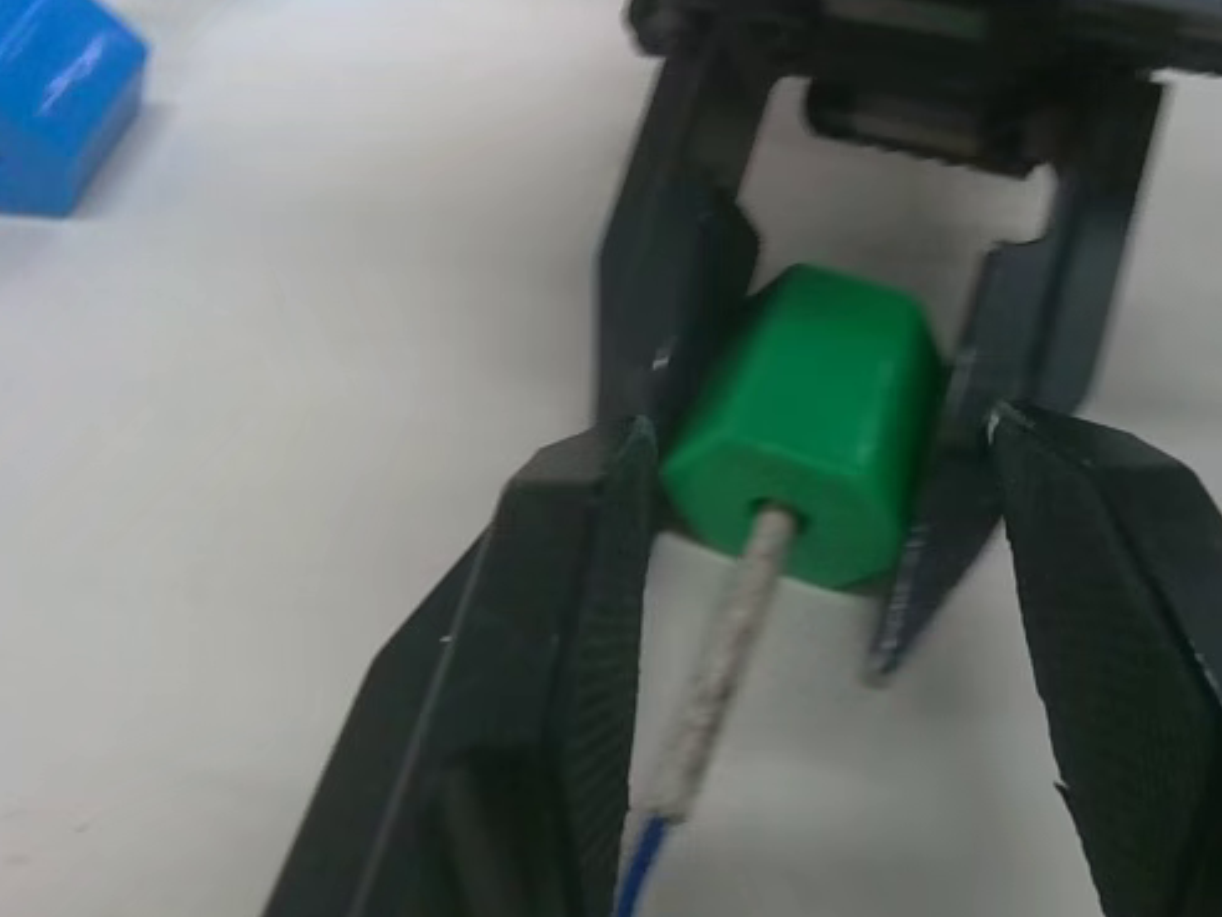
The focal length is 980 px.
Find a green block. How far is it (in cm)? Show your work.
Position in the image: (813, 416)
Edge pixels: (710, 385), (921, 461)
Apparent size = √((921 - 710)² + (461 - 385)²) = 224 px
Physical size ≈ 2.4 cm
Distance = focal length · physical size / apparent size = 980 · 2.4 / 224 = 10.5 cm
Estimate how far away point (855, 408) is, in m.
0.103
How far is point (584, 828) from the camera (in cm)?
6.2
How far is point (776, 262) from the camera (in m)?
0.140
